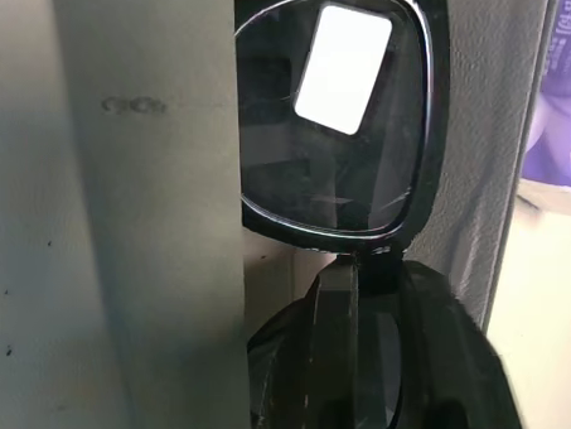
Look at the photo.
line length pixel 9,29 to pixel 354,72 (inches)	2.5
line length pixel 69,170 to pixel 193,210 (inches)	1.0
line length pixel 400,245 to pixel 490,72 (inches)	1.7
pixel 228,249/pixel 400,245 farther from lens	pixel 400,245
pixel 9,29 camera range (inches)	3.3
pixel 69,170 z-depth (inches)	3.8
